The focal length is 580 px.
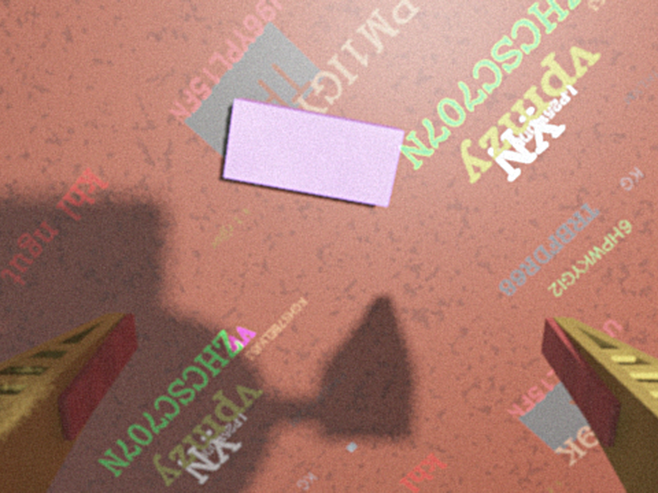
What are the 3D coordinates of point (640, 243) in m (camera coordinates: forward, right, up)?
(0.270, 0.146, 0.002)

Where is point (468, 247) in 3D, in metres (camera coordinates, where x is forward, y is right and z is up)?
(0.269, 0.065, 0.000)

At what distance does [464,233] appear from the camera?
0.267 m

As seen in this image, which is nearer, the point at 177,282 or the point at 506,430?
the point at 177,282

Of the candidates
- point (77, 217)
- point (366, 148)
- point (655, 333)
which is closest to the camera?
point (366, 148)

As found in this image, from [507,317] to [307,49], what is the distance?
155mm

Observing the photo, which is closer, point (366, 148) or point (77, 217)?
point (366, 148)

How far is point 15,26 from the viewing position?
0.240 metres

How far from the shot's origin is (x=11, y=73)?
0.245 meters

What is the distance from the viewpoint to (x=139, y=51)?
0.243 m

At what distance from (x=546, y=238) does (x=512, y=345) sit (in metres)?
0.056

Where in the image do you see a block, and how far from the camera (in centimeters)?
[311,151], 23.5 centimeters

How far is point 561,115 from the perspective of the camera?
25.3cm

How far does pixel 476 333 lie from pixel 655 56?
0.145 meters

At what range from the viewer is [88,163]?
256 millimetres

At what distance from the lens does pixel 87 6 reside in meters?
0.238

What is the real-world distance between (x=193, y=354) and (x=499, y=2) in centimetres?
21.0

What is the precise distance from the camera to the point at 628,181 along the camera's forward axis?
0.858 feet
